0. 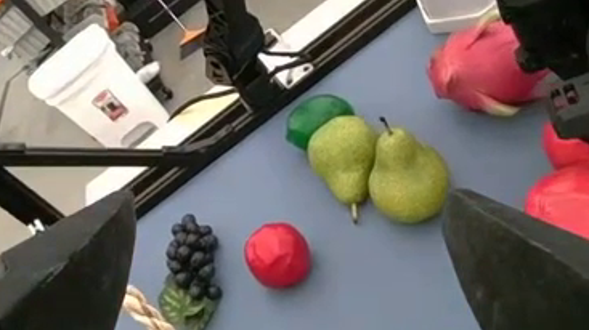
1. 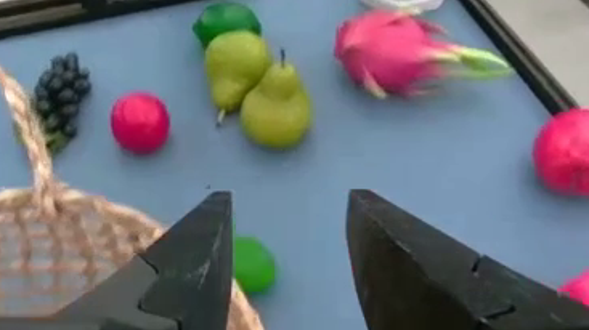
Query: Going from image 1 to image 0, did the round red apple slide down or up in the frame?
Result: down
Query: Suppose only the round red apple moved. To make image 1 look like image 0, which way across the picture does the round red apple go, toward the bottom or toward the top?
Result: toward the bottom
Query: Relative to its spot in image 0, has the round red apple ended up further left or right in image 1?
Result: left
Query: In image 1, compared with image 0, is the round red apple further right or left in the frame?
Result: left
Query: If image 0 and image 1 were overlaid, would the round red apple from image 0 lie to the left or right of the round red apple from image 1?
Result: right
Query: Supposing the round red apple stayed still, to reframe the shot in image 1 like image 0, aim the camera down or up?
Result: up
